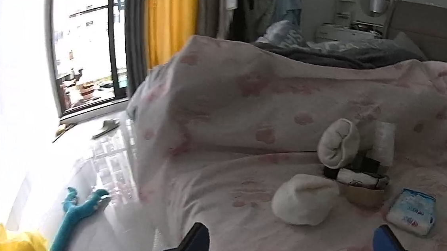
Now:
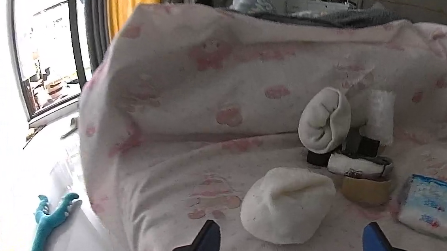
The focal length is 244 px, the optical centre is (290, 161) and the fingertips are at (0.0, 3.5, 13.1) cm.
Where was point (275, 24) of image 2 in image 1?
[304, 63]
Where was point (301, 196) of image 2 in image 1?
[316, 192]
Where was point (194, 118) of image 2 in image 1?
[237, 134]
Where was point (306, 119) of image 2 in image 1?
[324, 142]
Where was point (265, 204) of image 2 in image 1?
[291, 195]
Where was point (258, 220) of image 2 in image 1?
[285, 206]
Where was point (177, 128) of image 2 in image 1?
[223, 141]
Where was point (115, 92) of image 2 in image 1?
[174, 107]
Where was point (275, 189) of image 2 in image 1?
[299, 186]
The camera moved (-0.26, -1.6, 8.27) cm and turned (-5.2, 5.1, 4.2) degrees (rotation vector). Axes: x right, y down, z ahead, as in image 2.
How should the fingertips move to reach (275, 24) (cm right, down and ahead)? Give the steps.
Same point in image 1: (304, 63)
Lens distortion: too large to triangulate
Depth by eye ≈ 28.1 cm
Right of the camera ≈ -1.9 cm
Down from the camera ≈ -17.9 cm
Offset = (right, down, depth) - fingertips = (-1.9, -17.9, 28.1) - (0.0, 3.5, 13.1) = (-1.9, -21.4, 15.0) cm
If I closed now, would that point be between the fingertips? no
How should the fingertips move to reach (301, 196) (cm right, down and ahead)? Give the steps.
Same point in image 1: (316, 192)
Lens distortion: small
Without the rotation = (316, 192) rotated by (5.2, -5.1, -4.2) degrees = (295, 168)
Disparity in y = 168 - 196 = -28 px
Pixels from centre = 168 - 161 = 7 px
Depth = (focal length * move down - pixels from centre * move ahead) / disparity = (244 * (-1.6) - 7 * 8.27) / (-28) = (-390.4 - 57.89) / (-28) = -448.29 / (-28) = 16.0 cm
Right of the camera = (x - centre x) * depth / focal length = (301 - 290) * 16.0 / 244 = 0.7 cm
Down from the camera = (y - centre y) * depth / focal length = (196 - 161) * 16.0 / 244 = 2.3 cm
Offset = (right, down, depth) - fingertips = (0.7, 2.3, 16.0) - (0.0, 3.5, 13.1) = (0.7, -1.2, 2.9) cm
If I closed now, would that point be between the fingertips? no
